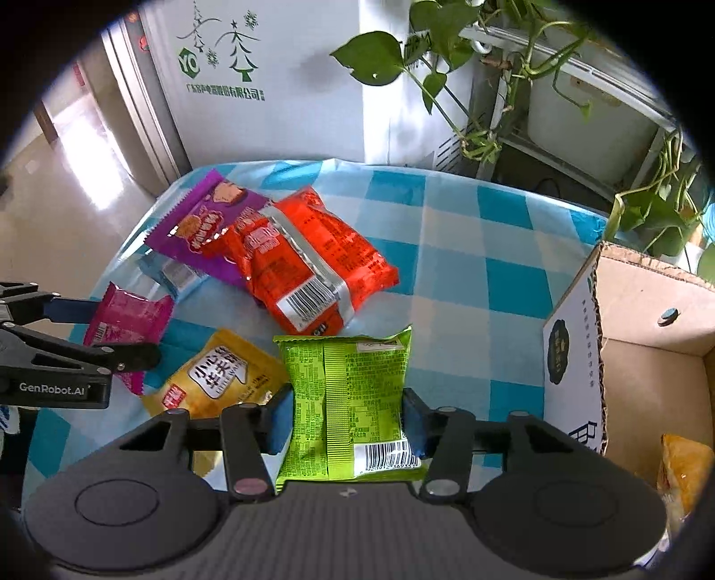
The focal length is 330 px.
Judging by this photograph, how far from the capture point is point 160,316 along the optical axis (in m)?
0.190

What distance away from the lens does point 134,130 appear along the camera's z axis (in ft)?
1.845

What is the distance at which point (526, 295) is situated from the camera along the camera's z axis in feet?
0.772

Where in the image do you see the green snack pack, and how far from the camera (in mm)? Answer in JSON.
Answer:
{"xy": [349, 401], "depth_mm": 134}

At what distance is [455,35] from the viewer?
184 millimetres

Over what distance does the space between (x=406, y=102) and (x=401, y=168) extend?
0.082m

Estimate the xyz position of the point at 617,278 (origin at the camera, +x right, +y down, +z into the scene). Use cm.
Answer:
(15.3, -0.9, 15.1)

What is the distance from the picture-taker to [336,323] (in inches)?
8.10

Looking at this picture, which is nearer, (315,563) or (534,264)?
(315,563)

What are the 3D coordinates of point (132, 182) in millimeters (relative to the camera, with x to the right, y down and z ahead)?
(-732, -363, 870)

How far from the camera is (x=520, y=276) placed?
0.248 metres

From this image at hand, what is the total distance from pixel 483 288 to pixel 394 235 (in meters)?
0.086

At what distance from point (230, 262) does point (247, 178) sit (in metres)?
0.167

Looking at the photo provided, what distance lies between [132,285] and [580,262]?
0.405 meters

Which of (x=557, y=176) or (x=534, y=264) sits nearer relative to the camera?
(x=534, y=264)

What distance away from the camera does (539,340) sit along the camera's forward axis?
209 millimetres

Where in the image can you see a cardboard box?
[649, 311]

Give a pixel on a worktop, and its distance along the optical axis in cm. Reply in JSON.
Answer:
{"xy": [446, 249], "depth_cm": 26.6}

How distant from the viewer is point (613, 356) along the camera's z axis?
18.2 cm

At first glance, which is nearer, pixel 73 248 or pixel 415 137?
pixel 415 137
